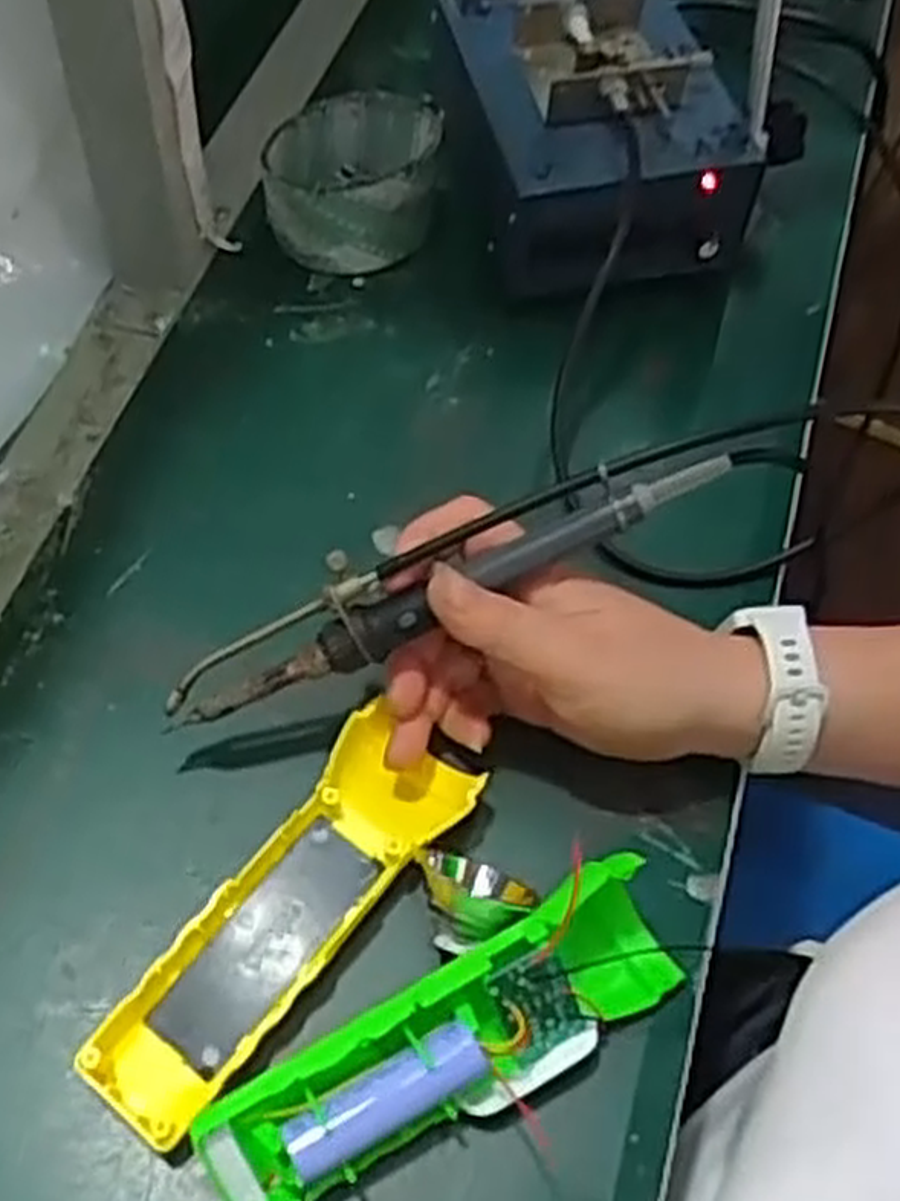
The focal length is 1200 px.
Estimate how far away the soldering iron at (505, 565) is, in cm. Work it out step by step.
Opposite edges: (217, 719), (698, 462)
Actual size across the line of sight ≈ 18.7 cm
Size in the image = √((698 − 217)² + (719 − 462)²) = 545 px
Depth = focal length × actual size ÷ size in the image = 1200 × 18.7 ÷ 545 = 41.2 cm
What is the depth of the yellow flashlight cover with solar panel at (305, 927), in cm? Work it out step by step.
Opposite edges: (426, 755), (113, 1112)
Actual size across the line of sight ≈ 16.3 cm
Size in the image = √((426 − 113)² + (1112 − 755)²) = 475 px
Depth = focal length × actual size ÷ size in the image = 1200 × 16.3 ÷ 475 = 41.2 cm
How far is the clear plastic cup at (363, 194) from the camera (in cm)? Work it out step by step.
Opposite edges: (355, 90), (355, 277)
Actual size across the line of sight ≈ 9.4 cm
Size in the image = 277 − 90 = 187 px
Depth = focal length × actual size ÷ size in the image = 1200 × 9.4 ÷ 187 = 60.3 cm
